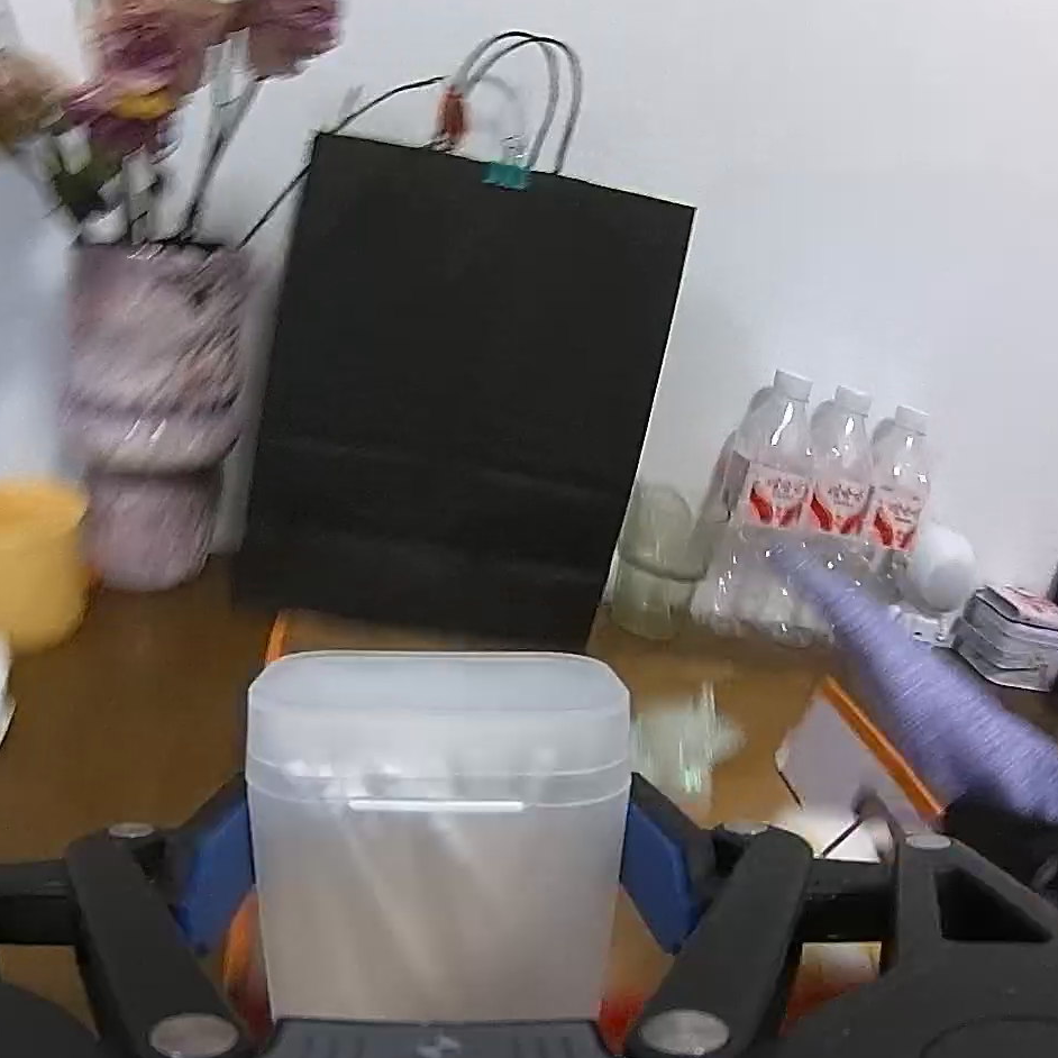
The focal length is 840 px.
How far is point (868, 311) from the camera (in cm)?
62.8
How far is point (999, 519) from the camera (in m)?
0.72
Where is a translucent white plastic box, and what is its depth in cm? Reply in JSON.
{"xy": [436, 823], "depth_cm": 12.8}
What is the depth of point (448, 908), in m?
0.13
